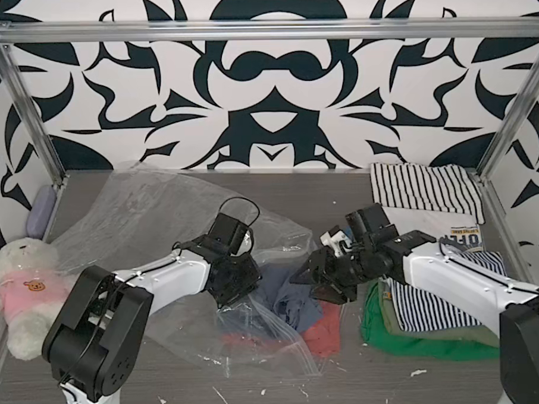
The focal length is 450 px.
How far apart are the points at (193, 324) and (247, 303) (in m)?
0.12
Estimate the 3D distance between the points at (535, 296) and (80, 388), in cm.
53.4
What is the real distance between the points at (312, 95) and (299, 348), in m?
0.60
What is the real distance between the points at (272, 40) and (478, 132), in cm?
60.3
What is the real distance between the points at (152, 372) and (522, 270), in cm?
89.1
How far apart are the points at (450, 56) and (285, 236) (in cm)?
55.7
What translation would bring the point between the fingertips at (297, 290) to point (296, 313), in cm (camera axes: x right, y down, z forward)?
-0.3, 4.3, -0.8
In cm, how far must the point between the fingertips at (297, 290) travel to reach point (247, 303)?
10.5
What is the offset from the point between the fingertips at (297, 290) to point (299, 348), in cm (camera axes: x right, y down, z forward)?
-0.2, 9.8, -5.1
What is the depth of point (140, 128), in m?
1.16
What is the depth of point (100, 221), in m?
1.07
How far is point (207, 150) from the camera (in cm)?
122.0
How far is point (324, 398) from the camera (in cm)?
85.6
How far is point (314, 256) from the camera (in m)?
0.82
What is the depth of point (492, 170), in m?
1.24
